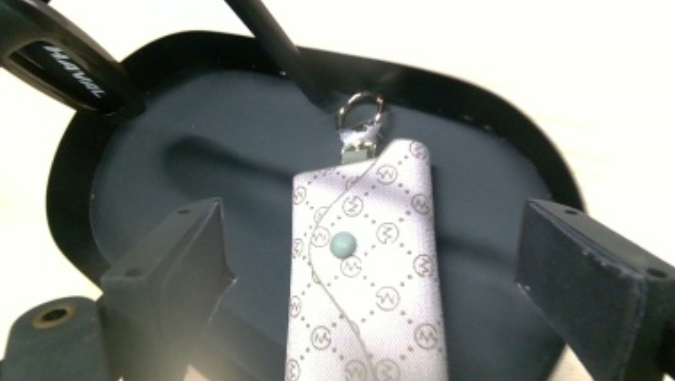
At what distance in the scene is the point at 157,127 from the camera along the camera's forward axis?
0.258m

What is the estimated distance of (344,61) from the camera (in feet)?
0.618

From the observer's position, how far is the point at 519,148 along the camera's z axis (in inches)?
6.39

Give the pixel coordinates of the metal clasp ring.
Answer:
[360, 113]

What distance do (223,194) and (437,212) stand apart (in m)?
0.117

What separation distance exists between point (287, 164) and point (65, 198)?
14.7 cm

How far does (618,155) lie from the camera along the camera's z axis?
0.504ft

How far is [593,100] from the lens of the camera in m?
0.165

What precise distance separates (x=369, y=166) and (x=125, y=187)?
17.4cm

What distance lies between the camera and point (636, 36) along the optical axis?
0.169 m

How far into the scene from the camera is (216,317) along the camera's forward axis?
189 mm

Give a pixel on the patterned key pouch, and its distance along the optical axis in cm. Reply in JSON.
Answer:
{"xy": [369, 294], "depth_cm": 14.0}

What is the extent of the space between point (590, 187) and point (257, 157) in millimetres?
159

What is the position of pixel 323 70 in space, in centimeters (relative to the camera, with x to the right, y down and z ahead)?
(-0.7, -6.2, 20.1)

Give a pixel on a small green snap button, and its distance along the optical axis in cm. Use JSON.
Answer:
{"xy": [346, 244], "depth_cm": 14.7}

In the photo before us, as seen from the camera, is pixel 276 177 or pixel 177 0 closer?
pixel 276 177

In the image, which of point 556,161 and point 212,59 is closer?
point 556,161

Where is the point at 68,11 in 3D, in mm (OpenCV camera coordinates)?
(-261, -174, 374)

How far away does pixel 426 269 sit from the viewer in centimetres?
14.1

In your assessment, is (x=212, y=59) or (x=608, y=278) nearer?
(x=608, y=278)

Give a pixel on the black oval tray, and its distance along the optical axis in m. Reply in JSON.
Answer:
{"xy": [121, 203], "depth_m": 0.245}
